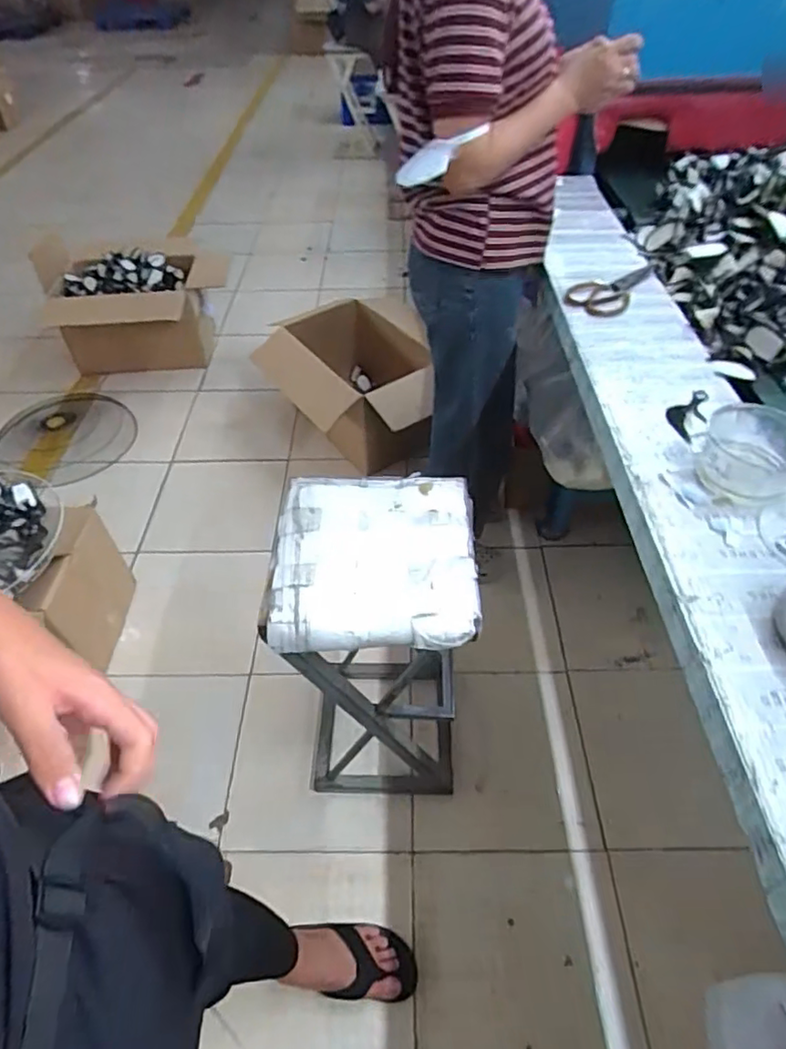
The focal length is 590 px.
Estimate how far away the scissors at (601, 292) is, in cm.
105.7
